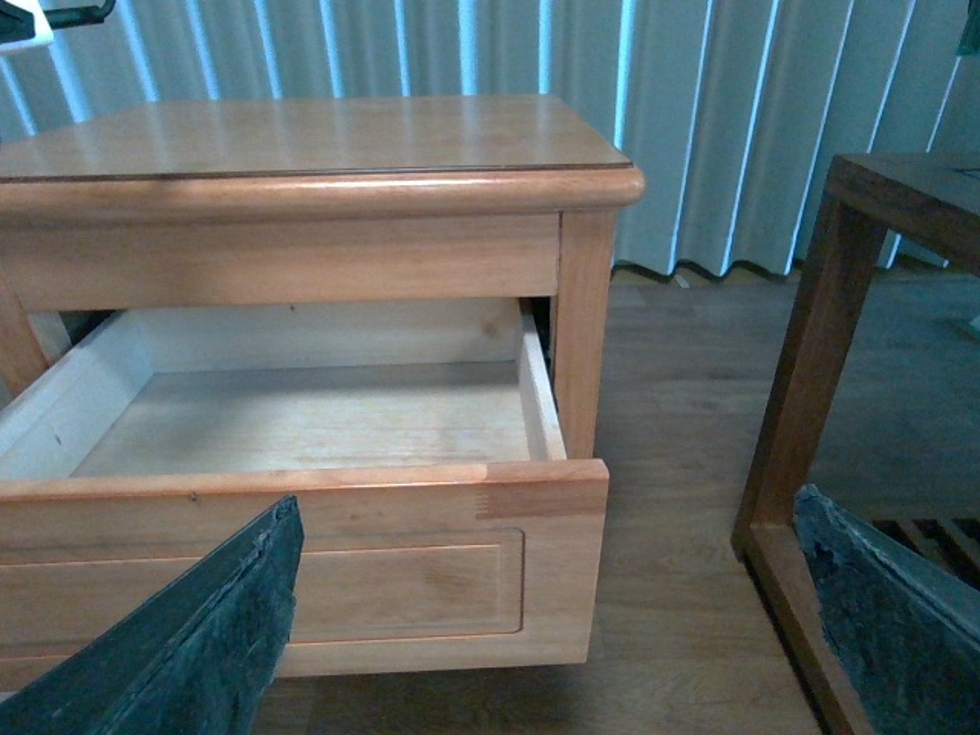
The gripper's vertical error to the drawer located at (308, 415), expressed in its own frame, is 20.7 cm down.
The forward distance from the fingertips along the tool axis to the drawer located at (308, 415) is 33.6 cm.
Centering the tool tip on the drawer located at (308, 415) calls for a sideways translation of 15.8 cm left.
